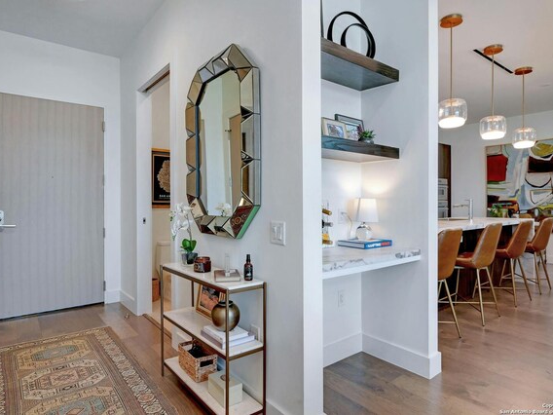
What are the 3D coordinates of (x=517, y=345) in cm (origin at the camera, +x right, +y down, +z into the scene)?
(192, 110, 281)

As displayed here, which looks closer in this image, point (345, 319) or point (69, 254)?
point (345, 319)

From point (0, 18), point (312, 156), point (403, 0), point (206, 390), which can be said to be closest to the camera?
point (312, 156)

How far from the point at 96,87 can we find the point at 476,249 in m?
4.41

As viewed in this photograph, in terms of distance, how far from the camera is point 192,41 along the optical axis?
8.67 ft

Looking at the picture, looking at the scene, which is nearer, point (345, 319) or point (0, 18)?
point (345, 319)

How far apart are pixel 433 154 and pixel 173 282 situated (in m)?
2.22

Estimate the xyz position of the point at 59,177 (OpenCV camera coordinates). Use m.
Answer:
(-2.37, -0.32, 3.77)

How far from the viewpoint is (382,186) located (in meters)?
2.58

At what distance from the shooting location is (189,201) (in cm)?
264

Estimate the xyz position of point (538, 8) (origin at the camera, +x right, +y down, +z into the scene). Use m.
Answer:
(2.31, -1.76, 3.11)

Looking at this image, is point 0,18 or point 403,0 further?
point 0,18

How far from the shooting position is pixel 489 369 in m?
2.39

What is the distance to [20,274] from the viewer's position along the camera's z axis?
3560 mm

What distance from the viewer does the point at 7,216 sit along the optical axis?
350 cm

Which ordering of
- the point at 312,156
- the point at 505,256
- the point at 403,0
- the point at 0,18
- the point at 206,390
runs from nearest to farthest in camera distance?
the point at 312,156 → the point at 206,390 → the point at 403,0 → the point at 0,18 → the point at 505,256

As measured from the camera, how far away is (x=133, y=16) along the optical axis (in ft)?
10.7

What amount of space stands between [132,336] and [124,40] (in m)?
3.03

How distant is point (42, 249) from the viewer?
3.67m

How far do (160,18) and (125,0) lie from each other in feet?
1.01

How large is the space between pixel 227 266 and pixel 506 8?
3280 millimetres

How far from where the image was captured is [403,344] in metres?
2.45

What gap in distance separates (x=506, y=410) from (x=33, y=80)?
487 centimetres
